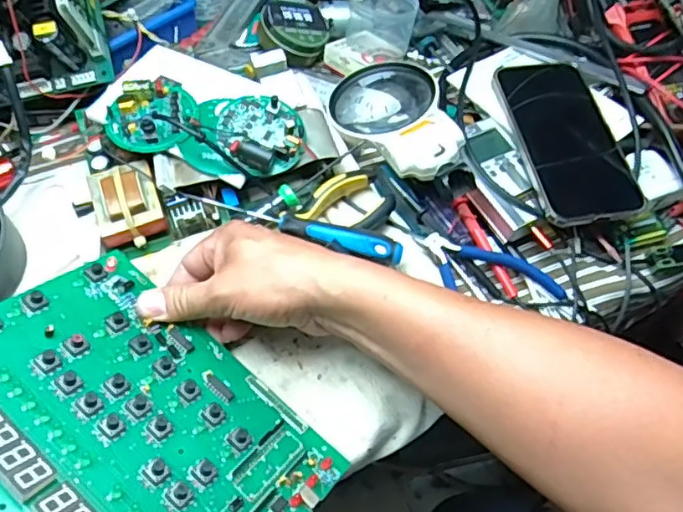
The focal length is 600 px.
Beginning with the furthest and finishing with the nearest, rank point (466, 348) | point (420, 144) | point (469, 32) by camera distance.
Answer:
point (469, 32) > point (420, 144) > point (466, 348)

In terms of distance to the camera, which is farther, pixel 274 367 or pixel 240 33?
pixel 240 33

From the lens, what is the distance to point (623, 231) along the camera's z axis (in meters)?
0.48

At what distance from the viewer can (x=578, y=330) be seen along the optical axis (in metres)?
0.31

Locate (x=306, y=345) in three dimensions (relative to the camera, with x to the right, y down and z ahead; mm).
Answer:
(-25, 64, 425)

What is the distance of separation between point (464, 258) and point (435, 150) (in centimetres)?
8.7

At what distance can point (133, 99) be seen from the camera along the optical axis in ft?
1.53

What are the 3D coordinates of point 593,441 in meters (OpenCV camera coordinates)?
(0.117, 0.086, 0.277)

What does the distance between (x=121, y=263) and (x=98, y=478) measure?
0.15m

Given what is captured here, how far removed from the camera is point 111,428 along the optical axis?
0.33 metres

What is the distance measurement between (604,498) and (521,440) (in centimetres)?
4.4

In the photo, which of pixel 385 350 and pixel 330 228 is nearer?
pixel 385 350

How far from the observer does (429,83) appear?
514 millimetres

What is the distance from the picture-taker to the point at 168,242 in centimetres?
46.8

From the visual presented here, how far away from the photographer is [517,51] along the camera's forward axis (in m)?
0.55

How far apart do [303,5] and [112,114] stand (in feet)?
0.73

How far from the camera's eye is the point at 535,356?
11.83 inches

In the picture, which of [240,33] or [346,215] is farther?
[240,33]

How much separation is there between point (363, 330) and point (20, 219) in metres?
0.30

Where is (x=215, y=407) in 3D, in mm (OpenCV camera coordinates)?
(-76, 92, 362)

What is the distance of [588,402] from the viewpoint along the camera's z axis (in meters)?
0.28

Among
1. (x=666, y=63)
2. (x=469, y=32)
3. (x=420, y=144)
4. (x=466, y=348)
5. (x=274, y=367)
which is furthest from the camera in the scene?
(x=469, y=32)

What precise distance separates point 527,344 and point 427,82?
0.939ft
